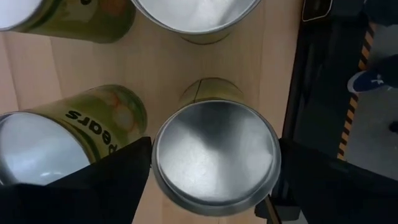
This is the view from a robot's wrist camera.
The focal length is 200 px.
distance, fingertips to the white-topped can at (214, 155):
0.5 centimeters
